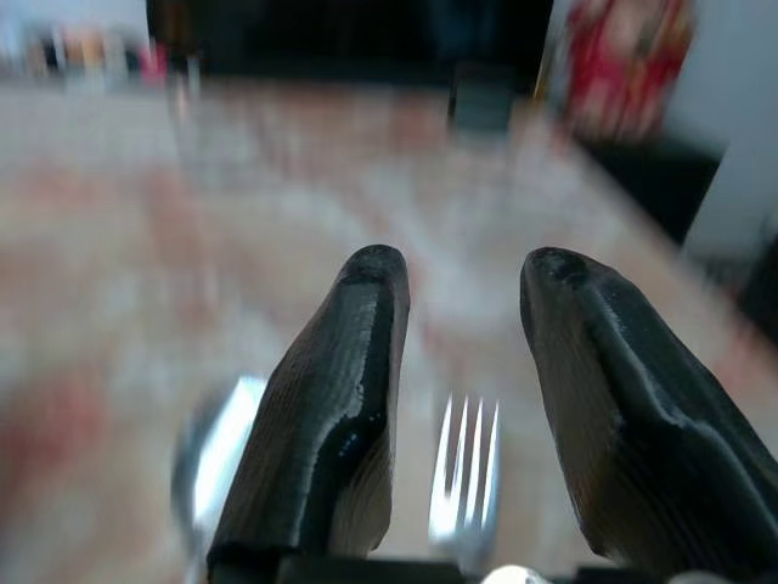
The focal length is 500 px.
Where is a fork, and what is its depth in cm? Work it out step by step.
Position in the image: (464, 484)
Opposite edges: (433, 481), (498, 489)
Size in pixels = sqrt((498 - 433)^2 + (489 - 481)^2) = 65 px
Actual size: about 2.4 cm
Depth = focal length * actual size / size in pixels = 500 * 2.4 / 65 = 18.5 cm
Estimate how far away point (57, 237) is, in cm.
31.0
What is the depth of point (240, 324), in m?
0.250
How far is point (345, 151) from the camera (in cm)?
47.1
